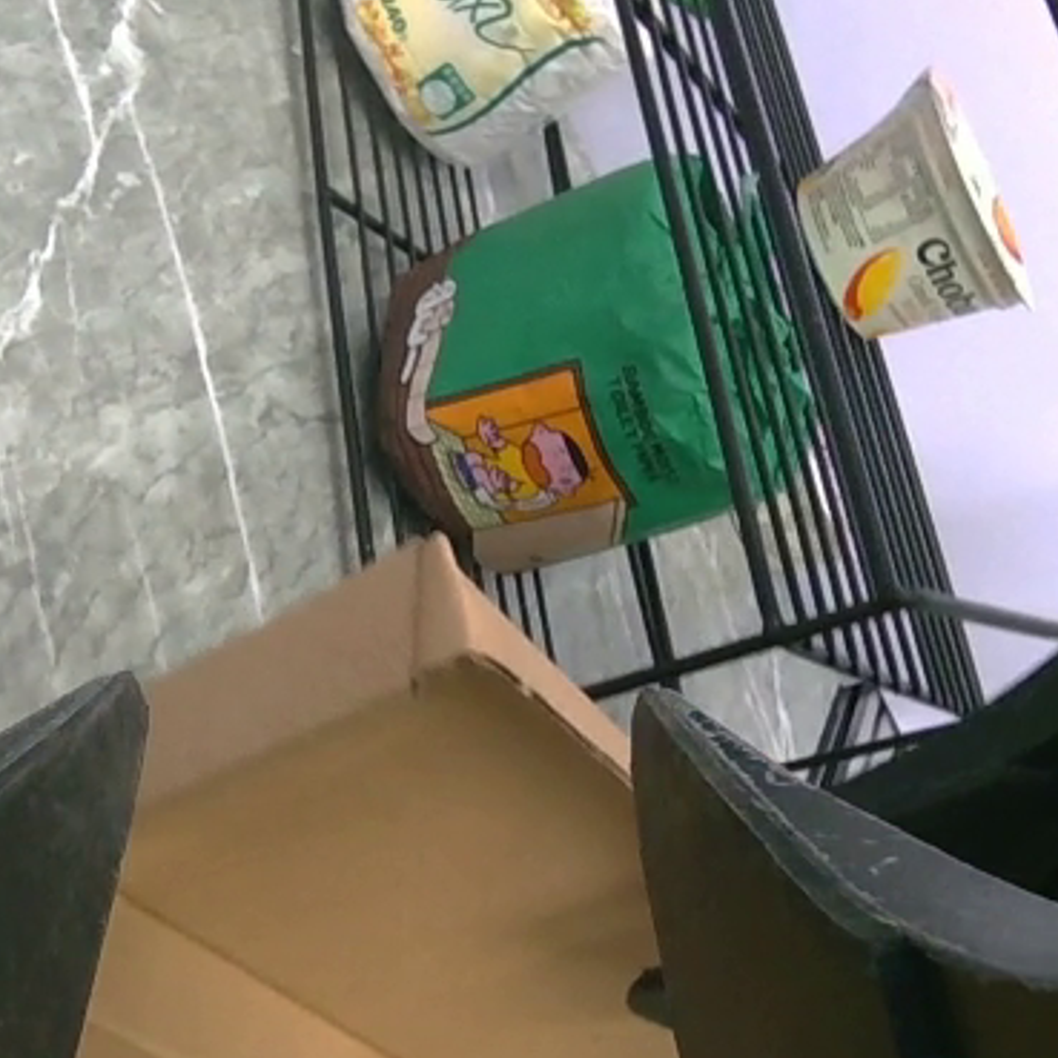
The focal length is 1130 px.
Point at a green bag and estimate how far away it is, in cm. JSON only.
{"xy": [603, 397], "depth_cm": 33.3}
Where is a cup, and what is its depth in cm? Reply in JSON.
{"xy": [913, 202], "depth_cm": 37.4}
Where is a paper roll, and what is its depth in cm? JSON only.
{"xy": [474, 10], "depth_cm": 42.5}
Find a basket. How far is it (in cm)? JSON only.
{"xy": [345, 311], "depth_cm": 41.6}
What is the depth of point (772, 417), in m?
0.313
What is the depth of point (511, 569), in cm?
40.4
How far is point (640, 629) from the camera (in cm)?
52.2
